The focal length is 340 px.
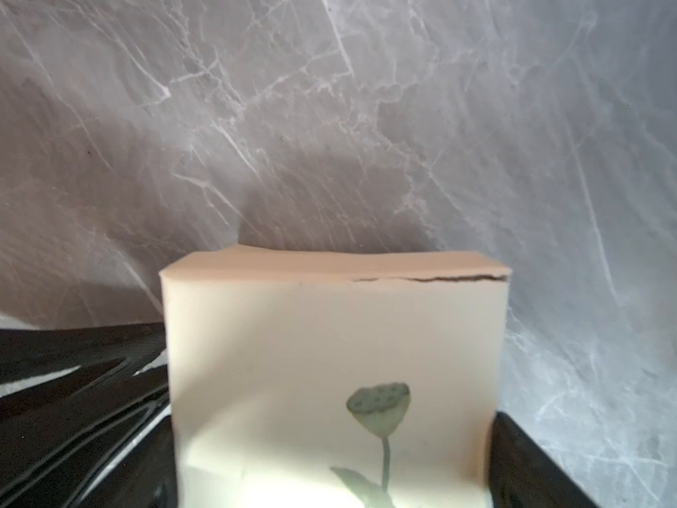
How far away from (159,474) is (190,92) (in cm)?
11.5

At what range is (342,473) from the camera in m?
0.093

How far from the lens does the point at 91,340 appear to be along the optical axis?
109mm

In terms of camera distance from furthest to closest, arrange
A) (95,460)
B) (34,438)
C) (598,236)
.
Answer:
1. (598,236)
2. (95,460)
3. (34,438)

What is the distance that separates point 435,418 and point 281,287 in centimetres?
5.1

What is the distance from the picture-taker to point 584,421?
143 mm

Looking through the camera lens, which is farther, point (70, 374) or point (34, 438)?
point (70, 374)

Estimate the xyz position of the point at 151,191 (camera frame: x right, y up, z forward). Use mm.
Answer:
(-74, 23, 134)

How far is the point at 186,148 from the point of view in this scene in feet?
0.426

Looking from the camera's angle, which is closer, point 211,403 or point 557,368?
point 211,403

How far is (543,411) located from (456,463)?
0.239 feet

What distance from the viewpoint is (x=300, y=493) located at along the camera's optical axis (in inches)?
3.68

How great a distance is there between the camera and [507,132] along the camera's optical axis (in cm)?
12.3

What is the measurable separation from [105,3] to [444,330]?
157mm

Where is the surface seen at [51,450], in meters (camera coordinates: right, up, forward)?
(-0.069, -0.044, 0.083)

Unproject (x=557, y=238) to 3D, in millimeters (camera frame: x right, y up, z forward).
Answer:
(82, 6, 129)

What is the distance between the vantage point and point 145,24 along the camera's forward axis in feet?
0.399

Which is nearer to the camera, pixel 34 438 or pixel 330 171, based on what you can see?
pixel 34 438

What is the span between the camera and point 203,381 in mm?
87

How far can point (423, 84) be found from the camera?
0.121 m

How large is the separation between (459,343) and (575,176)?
3.23 inches

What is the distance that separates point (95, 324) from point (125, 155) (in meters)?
0.069

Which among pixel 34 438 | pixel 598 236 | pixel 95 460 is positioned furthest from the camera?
pixel 598 236
